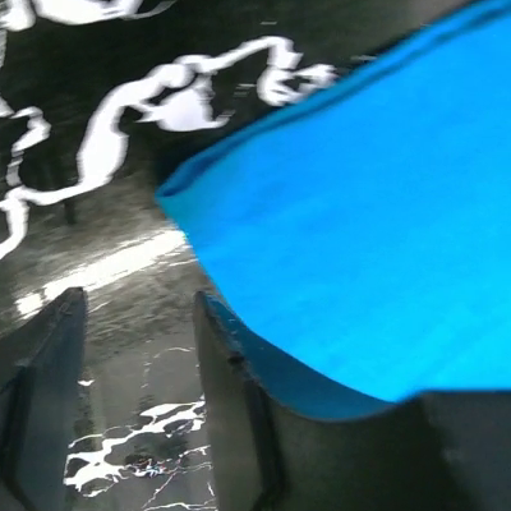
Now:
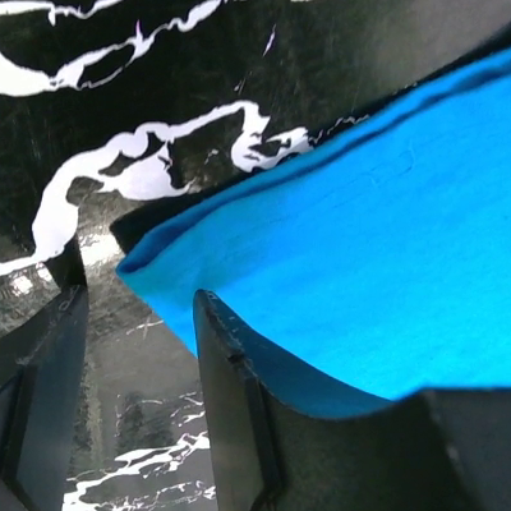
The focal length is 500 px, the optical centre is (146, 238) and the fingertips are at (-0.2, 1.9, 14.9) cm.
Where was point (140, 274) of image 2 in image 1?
[176, 200]
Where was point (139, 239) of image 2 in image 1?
[177, 168]
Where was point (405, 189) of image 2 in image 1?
[416, 128]
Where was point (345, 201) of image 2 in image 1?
[363, 138]
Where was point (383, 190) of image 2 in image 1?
[396, 128]
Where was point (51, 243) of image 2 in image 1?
[97, 173]
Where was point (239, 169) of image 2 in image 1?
[266, 103]
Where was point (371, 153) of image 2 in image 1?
[384, 90]
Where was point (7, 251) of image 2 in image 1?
[57, 179]
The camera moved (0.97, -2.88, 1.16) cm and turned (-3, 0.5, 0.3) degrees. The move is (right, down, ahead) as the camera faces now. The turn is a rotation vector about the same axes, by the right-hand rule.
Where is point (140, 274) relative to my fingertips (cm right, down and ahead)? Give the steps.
In image 1: (176, 200)
Lens distortion: small
Corrected for the turn = (176, 200) rotated by (3, -0.5, -0.3) degrees = (172, 173)
Shift in y = 173 - 274 = -101 px
Pixels from centre = 173 - 238 = -65 px
Depth = (focal length * move down - pixels from centre * move ahead) / shift = (500 * (-2.88) - (-65) * 1.16) / (-101) = (-1440 - (-75.4)) / (-101) = -1364.6 / (-101) = 13.5 cm
Right of the camera = (x - centre x) * depth / focal length = (140 - 146) * 13.5 / 500 = -0.2 cm
Down from the camera = (y - centre y) * depth / focal length = (274 - 238) * 13.5 / 500 = 1.0 cm
From the fingertips = (right, down, depth) - fingertips = (-0.2, 1.0, 13.5) - (-0.2, 1.9, 14.9) = (0.0, -0.9, -1.4) cm
Would closing now pinch that exact spot? maybe
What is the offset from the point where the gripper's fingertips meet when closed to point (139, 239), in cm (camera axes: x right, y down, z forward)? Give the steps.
In image 1: (177, 168)
Lens distortion: small
Corrected for the turn = (177, 168) rotated by (3, -0.5, -0.3) degrees = (172, 141)
Shift in y = 141 - 239 = -98 px
Pixels from centre = 141 - 238 = -97 px
Depth = (focal length * move down - pixels from centre * move ahead) / shift = (500 * (-2.88) - (-97) * 1.16) / (-98) = (-1440 - (-112.52)) / (-98) = -1327.48 / (-98) = 13.5 cm
Right of the camera = (x - centre x) * depth / focal length = (139 - 146) * 13.5 / 500 = -0.2 cm
Down from the camera = (y - centre y) * depth / focal length = (239 - 238) * 13.5 / 500 = 0.0 cm
From the fingertips = (right, down, depth) - fingertips = (-0.2, 0.0, 13.5) - (-0.2, 1.9, 14.9) = (0.0, -1.9, -1.4) cm
Would closing now pinch that exact spot? no
